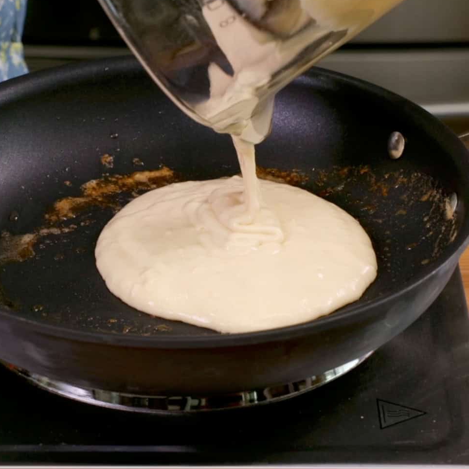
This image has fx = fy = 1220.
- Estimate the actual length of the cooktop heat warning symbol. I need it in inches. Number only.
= 0.8
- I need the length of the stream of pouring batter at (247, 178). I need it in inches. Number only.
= 1.6
